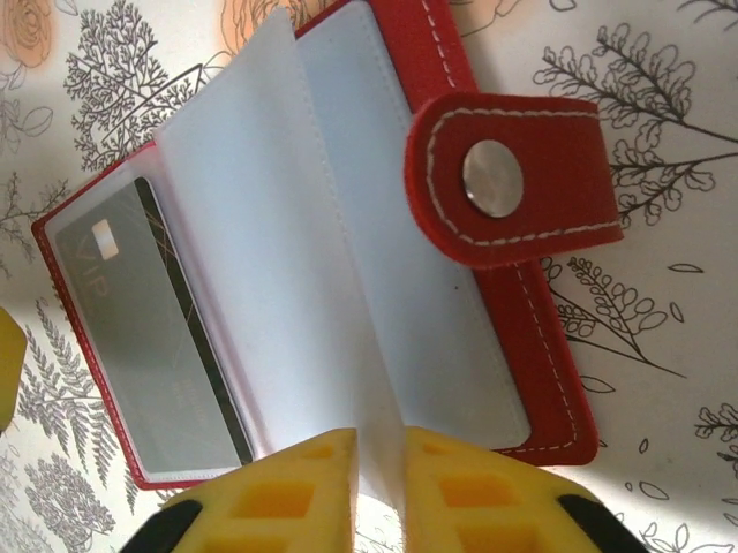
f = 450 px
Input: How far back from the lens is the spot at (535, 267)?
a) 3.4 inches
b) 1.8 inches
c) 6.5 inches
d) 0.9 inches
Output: a
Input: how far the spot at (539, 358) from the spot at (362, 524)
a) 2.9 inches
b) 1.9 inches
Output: a
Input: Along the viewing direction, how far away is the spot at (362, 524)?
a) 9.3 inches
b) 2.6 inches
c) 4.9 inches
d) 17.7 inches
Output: c
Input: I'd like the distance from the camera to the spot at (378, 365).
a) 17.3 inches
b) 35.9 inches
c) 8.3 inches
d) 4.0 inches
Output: d
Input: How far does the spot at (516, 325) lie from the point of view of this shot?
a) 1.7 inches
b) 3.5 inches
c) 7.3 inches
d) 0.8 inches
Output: b
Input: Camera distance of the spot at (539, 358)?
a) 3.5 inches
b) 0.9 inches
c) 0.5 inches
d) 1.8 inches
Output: a
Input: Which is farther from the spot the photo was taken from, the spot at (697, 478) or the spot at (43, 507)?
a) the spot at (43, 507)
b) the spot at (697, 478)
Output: a
